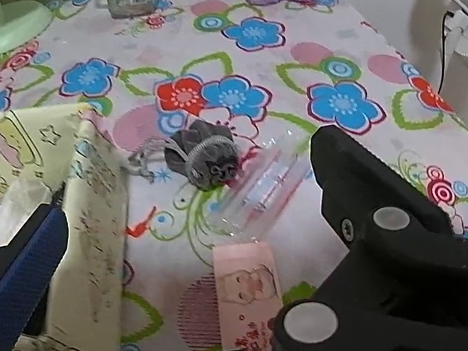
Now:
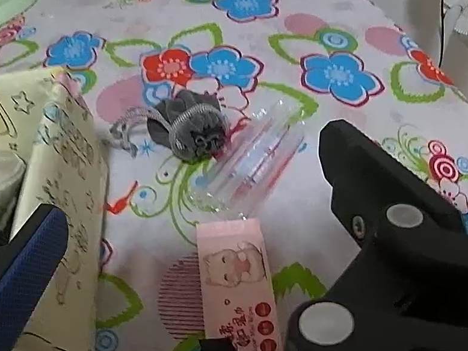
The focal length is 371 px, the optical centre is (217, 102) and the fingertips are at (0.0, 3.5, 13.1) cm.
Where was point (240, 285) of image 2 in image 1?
[253, 302]
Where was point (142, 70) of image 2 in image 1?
[157, 98]
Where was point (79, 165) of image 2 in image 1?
[106, 195]
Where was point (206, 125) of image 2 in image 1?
[220, 155]
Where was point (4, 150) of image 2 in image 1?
[32, 178]
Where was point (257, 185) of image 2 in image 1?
[268, 211]
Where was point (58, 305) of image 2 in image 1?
[93, 322]
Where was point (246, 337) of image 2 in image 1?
[259, 349]
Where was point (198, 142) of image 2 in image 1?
[213, 171]
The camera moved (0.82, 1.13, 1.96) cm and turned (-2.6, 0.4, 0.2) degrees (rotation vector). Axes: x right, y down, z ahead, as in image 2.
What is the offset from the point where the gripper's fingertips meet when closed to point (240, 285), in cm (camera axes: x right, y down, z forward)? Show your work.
In image 1: (253, 302)
Lens distortion: too large to triangulate
Depth by eye ~ 18.8 cm
Right of the camera ~ 1.2 cm
Down from the camera ~ 10.2 cm
From the fingertips = (right, down, depth) - fingertips = (1.2, 10.2, 18.8) - (0.0, 3.5, 13.1) = (1.2, 6.7, 5.7) cm
Would closing now pinch that exact spot? no
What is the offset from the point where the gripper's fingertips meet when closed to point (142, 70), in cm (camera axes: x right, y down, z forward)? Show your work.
In image 1: (157, 98)
Lens distortion: small
Corrected for the turn = (157, 98) rotated by (2.6, -0.4, -0.2) degrees = (154, 81)
Disparity in x = 154 - 142 = 12 px
Pixels from centre = 154 - 217 = -63 px
Depth = (focal length * move right - pixels from centre * move ahead) / disparity = (371 * 0.82 - (-63) * 1.96) / 12 = (304.22 - (-123.48)) / 12 = 427.7 / 12 = 35.6 cm
Right of the camera = (x - centre x) * depth / focal length = (142 - 217) * 35.6 / 371 = -7.2 cm
Down from the camera = (y - centre y) * depth / focal length = (70 - 102) * 35.6 / 371 = -3.1 cm
From the fingertips = (right, down, depth) - fingertips = (-7.2, -3.1, 35.6) - (0.0, 3.5, 13.1) = (-7.2, -6.6, 22.5) cm
Would closing now pinch that exact spot? no
